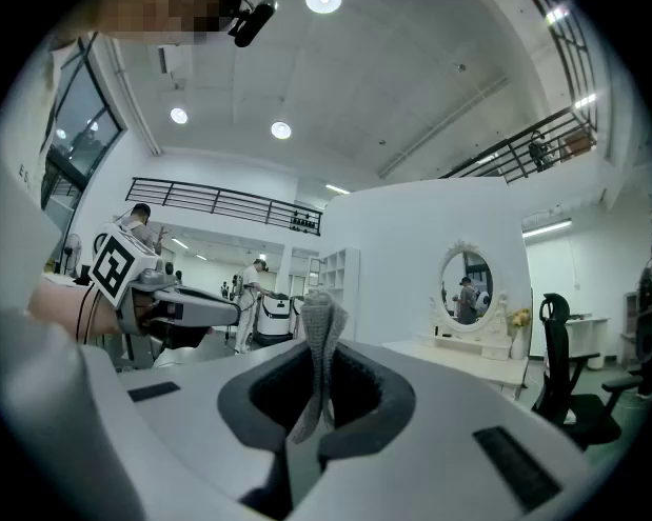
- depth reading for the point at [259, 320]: 9.6 feet
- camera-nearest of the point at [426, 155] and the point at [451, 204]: the point at [451, 204]
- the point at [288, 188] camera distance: 15.0 feet
